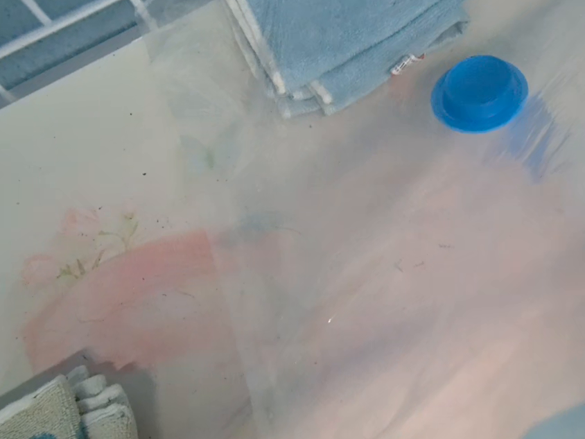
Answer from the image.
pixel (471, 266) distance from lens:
0.25 m
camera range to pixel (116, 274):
0.31 m
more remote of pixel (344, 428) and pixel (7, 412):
pixel (7, 412)
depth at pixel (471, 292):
0.24 m
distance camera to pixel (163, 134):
0.35 m
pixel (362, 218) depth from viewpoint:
0.28 m
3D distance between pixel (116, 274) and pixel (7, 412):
0.09 m
